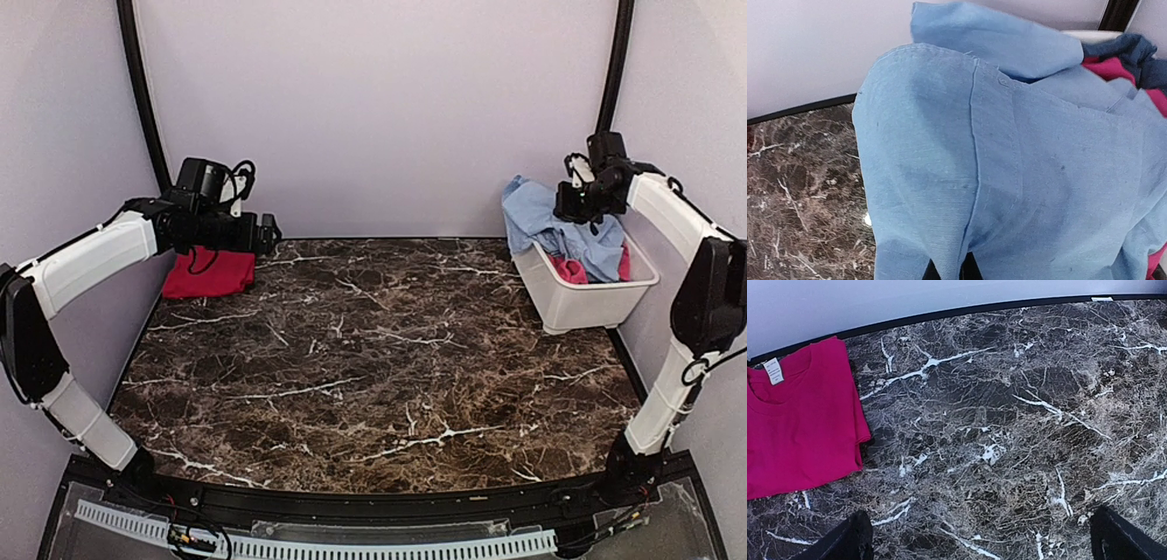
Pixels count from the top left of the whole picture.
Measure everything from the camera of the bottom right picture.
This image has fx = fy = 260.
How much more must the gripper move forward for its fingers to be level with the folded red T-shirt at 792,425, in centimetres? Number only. 18.6
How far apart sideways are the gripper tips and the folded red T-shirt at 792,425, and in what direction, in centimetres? 25.6 left
